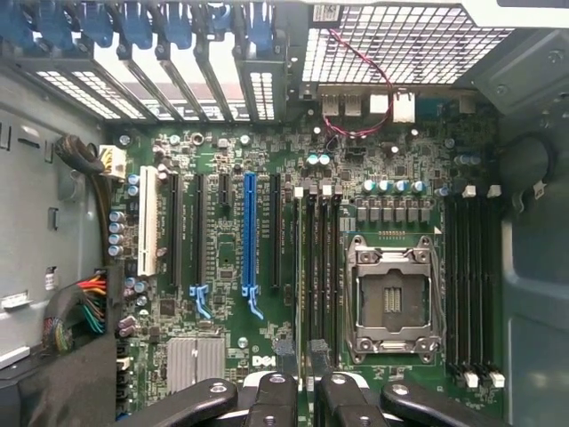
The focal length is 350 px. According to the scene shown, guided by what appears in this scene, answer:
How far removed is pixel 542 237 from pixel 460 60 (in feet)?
0.46

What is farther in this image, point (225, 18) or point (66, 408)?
point (66, 408)

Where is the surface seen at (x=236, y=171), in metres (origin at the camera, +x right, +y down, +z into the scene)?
(-0.040, -0.039, 0.292)

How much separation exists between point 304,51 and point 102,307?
0.23m

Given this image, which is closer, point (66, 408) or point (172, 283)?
point (66, 408)

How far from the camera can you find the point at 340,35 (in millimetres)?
193

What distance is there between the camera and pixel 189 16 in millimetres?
173

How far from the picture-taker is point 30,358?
20.1 centimetres

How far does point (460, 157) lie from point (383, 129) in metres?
0.07

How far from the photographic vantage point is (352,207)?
291mm

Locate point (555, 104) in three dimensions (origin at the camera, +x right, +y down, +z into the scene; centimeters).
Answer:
(17.1, -7.1, 21.8)

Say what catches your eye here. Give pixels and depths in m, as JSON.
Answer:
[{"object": "CPU socket", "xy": [392, 298], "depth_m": 0.285}]

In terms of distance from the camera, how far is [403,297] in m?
0.28

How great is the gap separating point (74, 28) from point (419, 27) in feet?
0.59

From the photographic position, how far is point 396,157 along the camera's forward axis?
0.29 metres

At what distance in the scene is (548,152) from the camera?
0.24m

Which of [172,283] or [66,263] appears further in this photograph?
[172,283]

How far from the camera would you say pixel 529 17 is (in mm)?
160
